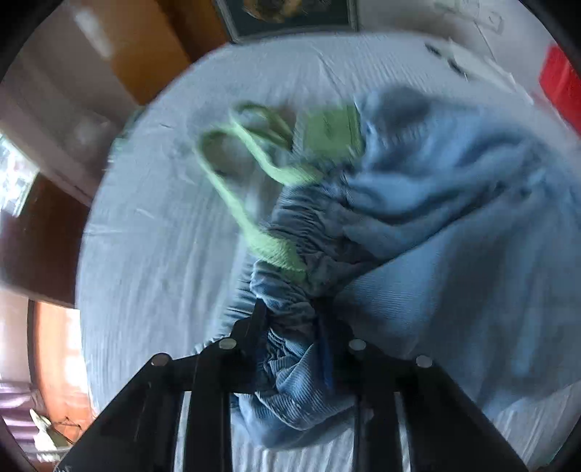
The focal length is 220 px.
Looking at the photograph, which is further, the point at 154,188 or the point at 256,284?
the point at 154,188

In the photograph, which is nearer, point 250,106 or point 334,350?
point 334,350

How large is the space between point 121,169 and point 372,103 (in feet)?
1.117

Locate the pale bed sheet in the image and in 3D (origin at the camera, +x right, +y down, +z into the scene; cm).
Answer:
(155, 224), at (-13.4, -2.0, 20.3)

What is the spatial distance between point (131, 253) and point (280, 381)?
0.202 metres

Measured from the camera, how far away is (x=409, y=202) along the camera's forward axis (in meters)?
0.131

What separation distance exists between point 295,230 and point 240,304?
0.054 m

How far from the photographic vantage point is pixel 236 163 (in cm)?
19.8

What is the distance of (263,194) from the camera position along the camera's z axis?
18.0cm

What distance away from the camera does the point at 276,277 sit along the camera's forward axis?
0.371ft

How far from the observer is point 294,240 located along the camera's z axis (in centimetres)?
12.8

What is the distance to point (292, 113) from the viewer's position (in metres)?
0.214

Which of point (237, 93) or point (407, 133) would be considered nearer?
point (407, 133)

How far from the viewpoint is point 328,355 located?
76 mm

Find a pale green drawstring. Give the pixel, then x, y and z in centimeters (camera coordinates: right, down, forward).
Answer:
(228,196), at (-4.6, -3.9, 17.7)

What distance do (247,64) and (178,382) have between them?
16.69 inches

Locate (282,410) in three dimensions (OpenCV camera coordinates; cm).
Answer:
(-0.1, 7.3, 7.9)

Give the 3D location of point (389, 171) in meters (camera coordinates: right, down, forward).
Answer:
(0.073, -0.051, 0.140)

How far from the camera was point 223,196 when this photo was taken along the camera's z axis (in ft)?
0.619

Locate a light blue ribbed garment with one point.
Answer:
(435, 203)
